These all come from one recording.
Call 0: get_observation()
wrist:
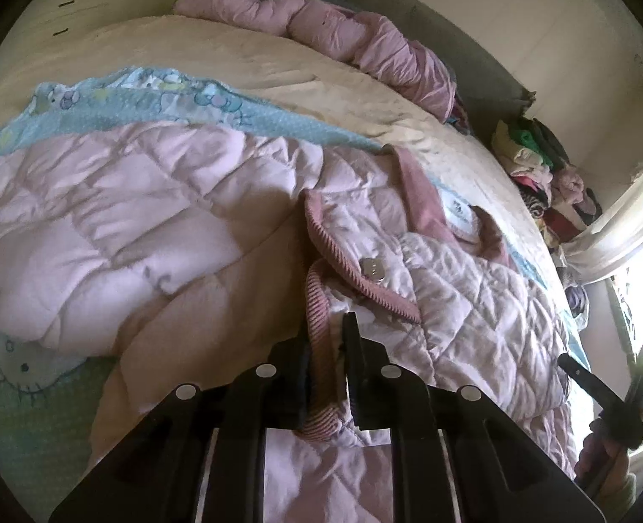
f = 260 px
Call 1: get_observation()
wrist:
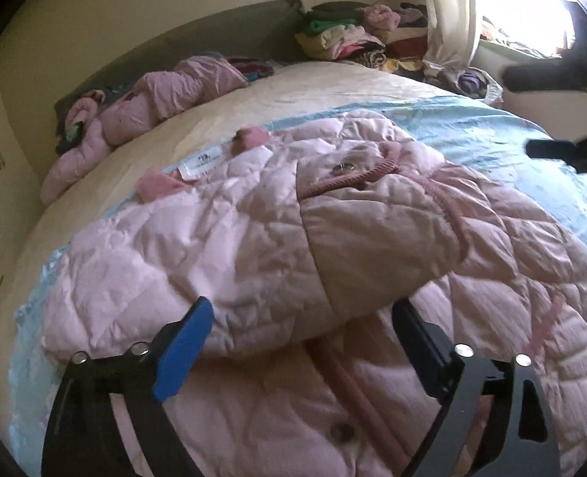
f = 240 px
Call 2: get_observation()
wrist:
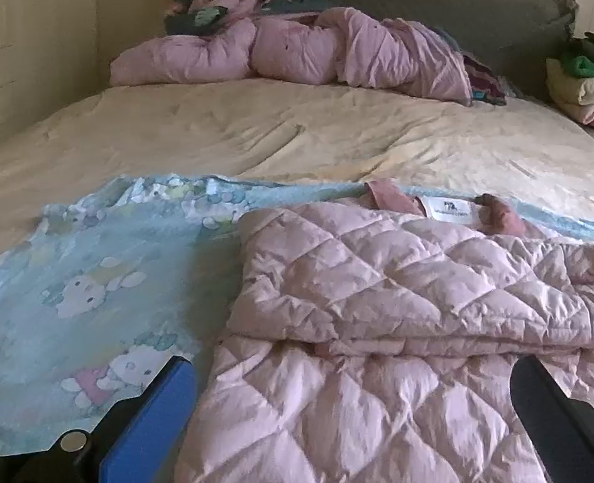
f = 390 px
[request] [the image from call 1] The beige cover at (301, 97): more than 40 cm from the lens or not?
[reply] Yes.
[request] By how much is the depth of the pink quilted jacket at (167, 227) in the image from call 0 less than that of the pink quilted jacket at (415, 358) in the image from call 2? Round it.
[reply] 19 cm.
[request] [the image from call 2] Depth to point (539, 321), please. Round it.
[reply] Approximately 29 cm.
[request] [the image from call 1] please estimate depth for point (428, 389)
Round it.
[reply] Approximately 6 cm.
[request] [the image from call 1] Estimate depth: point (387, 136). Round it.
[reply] Approximately 27 cm.
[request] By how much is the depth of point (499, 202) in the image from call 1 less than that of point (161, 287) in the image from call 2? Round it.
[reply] 24 cm.
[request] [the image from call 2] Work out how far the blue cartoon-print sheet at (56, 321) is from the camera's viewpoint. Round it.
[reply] Approximately 36 cm.
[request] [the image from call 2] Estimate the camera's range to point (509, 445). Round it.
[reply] Approximately 23 cm.
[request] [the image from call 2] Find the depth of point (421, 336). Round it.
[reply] Approximately 30 cm.
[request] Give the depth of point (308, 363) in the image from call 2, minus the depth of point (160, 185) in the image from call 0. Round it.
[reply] 18 cm.
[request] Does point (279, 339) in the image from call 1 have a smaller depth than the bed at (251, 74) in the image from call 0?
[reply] Yes.
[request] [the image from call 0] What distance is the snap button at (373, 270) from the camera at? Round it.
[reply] Approximately 13 cm.
